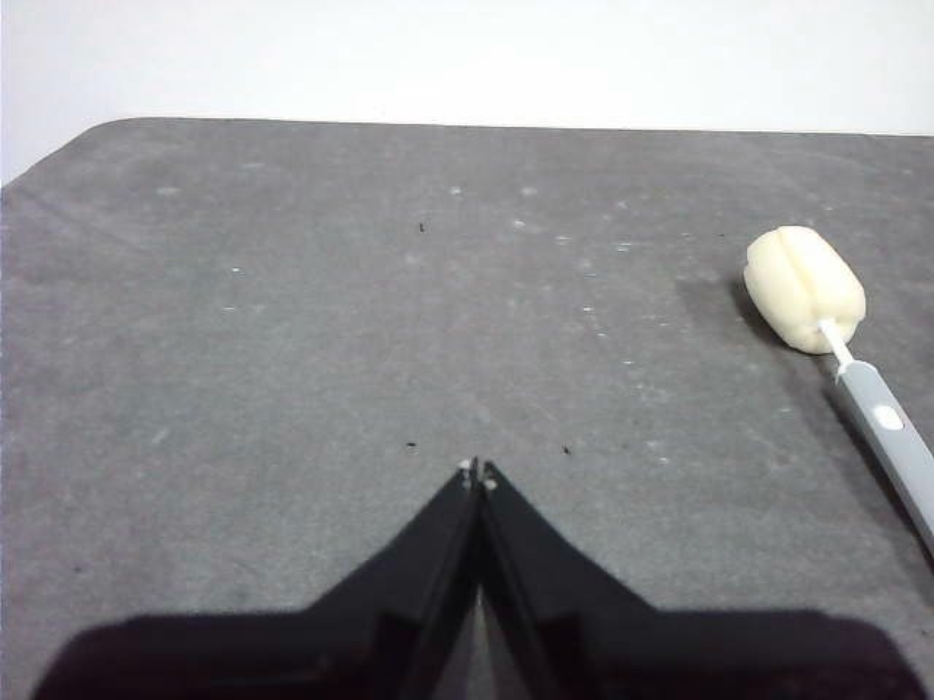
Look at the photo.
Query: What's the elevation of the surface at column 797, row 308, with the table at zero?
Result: It's 2.8 centimetres up.
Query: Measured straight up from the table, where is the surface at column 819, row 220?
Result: Its height is 0.0 centimetres.
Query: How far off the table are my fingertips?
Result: The drop is 11.6 centimetres.
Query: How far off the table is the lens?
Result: The camera is at 21.5 centimetres.
